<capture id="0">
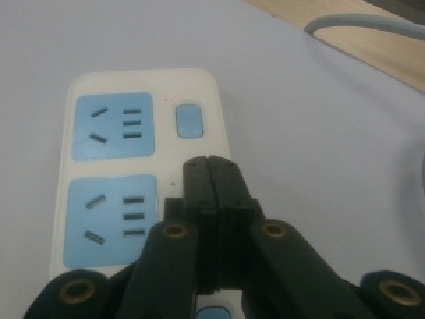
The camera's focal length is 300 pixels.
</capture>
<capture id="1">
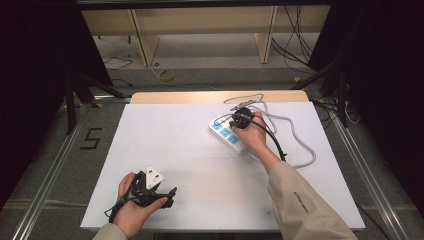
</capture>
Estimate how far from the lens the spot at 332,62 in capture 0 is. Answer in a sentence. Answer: The depth is 8.1 inches.
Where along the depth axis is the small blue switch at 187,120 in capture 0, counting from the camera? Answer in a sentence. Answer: It's 5.3 inches away.
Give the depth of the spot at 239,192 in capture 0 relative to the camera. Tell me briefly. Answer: About 3.3 inches from the camera.
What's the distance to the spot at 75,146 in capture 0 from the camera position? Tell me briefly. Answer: Depth: 4.8 inches.
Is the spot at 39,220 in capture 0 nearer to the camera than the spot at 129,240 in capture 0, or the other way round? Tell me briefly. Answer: The spot at 129,240 in capture 0, it seems.
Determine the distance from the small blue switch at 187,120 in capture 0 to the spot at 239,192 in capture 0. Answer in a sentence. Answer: That's roughly 2.4 inches.
